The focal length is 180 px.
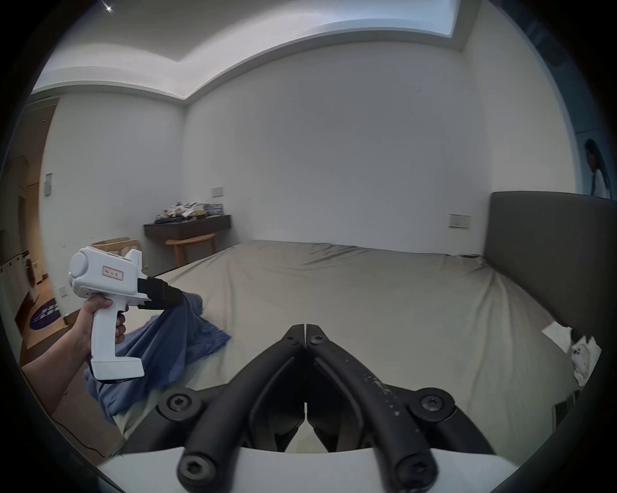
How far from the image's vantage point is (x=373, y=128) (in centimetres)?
109.5

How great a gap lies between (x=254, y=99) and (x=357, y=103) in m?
0.99

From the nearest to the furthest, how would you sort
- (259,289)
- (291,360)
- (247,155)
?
(291,360), (259,289), (247,155)

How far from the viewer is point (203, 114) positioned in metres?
1.58

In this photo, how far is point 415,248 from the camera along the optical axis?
46.94 inches

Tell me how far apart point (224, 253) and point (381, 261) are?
1.06 metres

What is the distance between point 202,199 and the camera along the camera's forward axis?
1.83m

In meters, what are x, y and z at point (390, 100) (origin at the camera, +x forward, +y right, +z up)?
(0.980, 0.608, 1.095)

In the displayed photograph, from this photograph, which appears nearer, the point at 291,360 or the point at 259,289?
the point at 291,360

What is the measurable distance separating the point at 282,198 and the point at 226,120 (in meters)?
1.13

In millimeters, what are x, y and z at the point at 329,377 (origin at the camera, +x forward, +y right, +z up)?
(64, 9, -55)

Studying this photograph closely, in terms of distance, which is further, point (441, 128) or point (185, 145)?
point (185, 145)

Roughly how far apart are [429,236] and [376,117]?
95.3 cm

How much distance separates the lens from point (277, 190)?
148.0 cm

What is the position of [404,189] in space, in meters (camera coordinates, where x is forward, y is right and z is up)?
(1.134, 0.674, 0.403)

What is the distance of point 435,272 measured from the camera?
2.709 feet

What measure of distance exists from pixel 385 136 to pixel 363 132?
16.5 centimetres

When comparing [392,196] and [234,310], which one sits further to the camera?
[392,196]

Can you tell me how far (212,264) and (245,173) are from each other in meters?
0.96

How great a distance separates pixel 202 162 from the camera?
5.660 feet

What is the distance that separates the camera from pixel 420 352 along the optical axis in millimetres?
357

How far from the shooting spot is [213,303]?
0.61m

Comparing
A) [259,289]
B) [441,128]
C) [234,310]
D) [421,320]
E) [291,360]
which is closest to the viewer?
[291,360]
